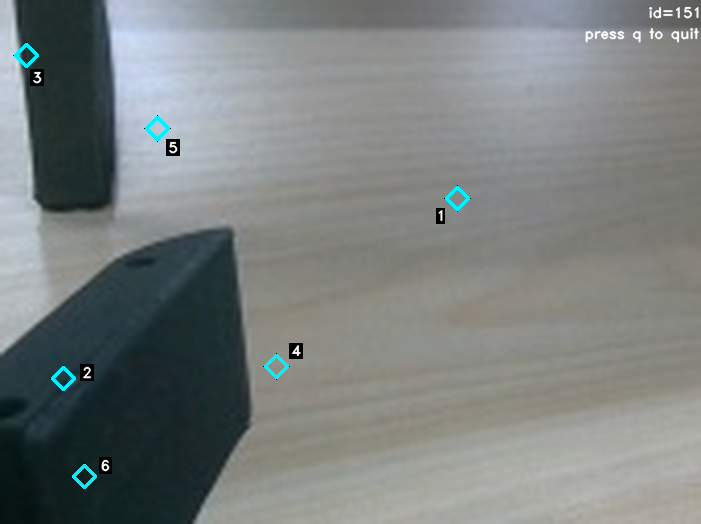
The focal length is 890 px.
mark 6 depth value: 3 in
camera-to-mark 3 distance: 8 in
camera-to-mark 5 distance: 11 in
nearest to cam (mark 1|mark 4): Mark 4
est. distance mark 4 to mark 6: 5 in
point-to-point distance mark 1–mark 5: 4 in
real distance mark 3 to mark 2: 6 in
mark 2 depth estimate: 3 in
